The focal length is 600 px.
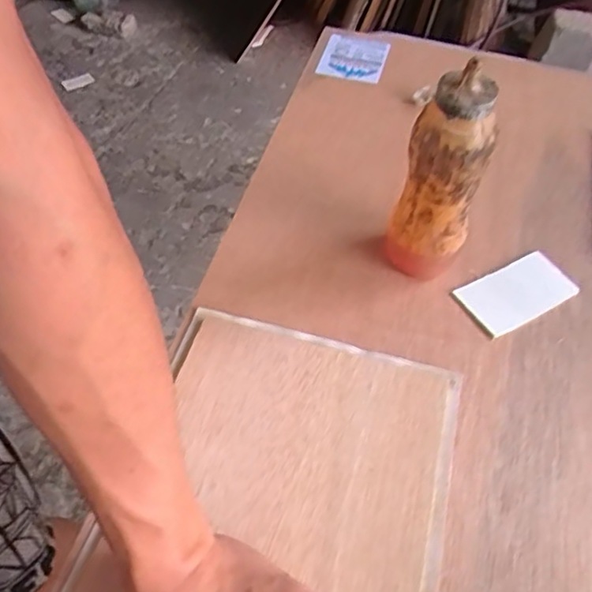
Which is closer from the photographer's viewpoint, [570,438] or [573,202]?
[570,438]

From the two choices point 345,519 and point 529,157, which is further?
point 529,157

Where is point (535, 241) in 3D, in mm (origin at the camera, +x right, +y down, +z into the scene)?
(209, -48, 525)

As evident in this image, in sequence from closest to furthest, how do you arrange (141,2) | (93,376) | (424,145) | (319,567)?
(93,376)
(319,567)
(424,145)
(141,2)

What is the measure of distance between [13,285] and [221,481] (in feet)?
0.753

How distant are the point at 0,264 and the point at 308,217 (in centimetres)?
38.3

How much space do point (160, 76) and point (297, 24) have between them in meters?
0.591

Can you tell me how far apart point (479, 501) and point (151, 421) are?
236 mm

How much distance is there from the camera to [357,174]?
0.590 metres

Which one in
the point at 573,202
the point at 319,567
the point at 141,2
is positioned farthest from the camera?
the point at 141,2

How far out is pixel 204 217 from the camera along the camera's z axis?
1.644m

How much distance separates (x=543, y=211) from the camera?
55.2 cm

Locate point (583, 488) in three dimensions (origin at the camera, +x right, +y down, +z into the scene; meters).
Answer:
(0.190, 0.127, 0.397)

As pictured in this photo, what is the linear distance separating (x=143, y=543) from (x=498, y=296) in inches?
12.95

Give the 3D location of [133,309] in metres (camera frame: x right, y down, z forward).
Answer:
(-0.062, 0.005, 0.229)

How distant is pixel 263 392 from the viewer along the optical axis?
0.431 meters

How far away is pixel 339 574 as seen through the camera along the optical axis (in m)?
0.355

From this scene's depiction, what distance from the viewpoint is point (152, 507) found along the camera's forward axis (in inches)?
11.10

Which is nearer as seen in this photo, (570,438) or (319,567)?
(319,567)

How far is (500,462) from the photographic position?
40.5cm

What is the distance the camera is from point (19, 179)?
0.177m

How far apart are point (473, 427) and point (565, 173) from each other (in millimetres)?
303

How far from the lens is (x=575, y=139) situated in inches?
24.38
